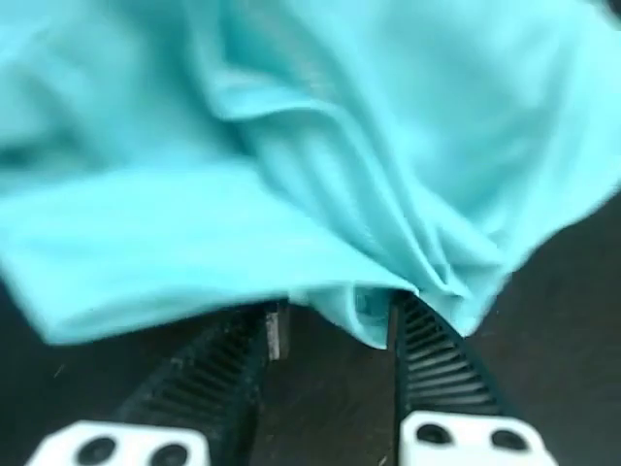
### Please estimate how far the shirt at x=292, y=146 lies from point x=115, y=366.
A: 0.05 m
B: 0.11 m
B

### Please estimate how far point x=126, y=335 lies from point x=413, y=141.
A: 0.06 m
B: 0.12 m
B

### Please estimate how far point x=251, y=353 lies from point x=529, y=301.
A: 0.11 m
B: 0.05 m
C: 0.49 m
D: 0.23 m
A

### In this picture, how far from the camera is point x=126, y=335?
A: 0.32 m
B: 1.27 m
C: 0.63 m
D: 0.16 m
D

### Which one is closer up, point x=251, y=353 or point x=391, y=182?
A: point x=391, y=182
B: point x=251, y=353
B

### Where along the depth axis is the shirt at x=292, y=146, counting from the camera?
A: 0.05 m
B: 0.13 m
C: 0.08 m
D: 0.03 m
B

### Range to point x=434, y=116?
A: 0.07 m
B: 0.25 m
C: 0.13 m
C

